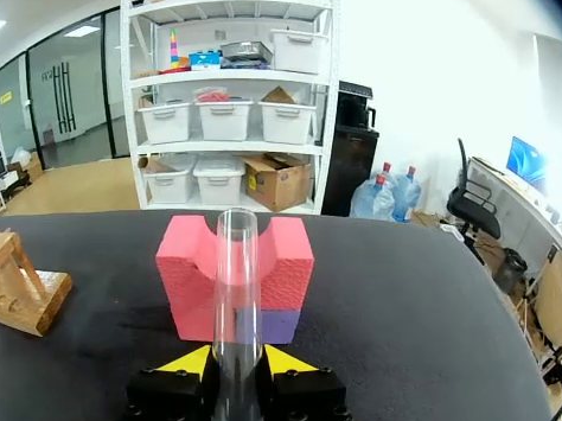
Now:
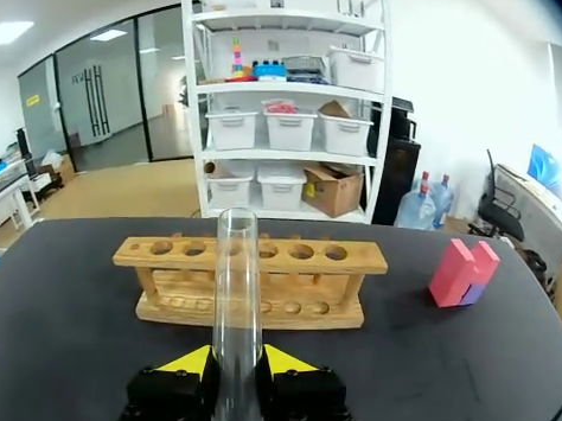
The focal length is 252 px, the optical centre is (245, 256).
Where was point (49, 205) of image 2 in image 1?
[14, 203]
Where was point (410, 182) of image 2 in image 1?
[368, 173]
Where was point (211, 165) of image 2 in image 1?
[145, 160]
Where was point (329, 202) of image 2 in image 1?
[269, 194]
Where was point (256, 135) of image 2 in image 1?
[190, 127]
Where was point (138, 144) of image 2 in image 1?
[103, 140]
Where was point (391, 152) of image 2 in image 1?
[345, 140]
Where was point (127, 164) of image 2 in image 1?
[92, 160]
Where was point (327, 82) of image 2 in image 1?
[269, 68]
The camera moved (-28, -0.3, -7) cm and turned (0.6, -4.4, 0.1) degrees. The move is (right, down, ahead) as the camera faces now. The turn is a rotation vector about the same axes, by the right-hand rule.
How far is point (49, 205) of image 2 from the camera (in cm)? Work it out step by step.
Same point in image 1: (14, 203)
Lens distortion: too large to triangulate
Estimated depth ≈ 245.4 cm
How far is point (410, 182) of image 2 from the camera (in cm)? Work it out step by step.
Same point in image 1: (368, 173)
Lens distortion: too large to triangulate
Estimated depth ≈ 148.7 cm
